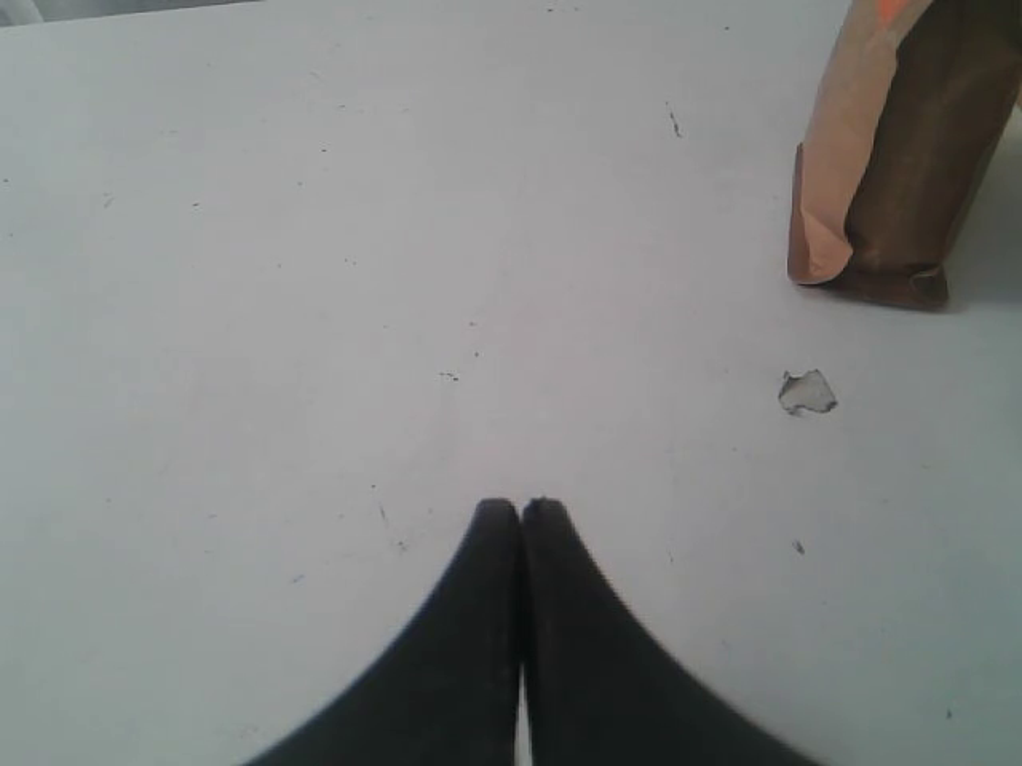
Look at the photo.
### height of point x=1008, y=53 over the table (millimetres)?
approx. 104 millimeters

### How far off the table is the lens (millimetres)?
approx. 223 millimeters

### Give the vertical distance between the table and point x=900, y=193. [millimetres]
approx. 51 millimeters

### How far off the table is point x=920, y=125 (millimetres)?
approx. 79 millimeters

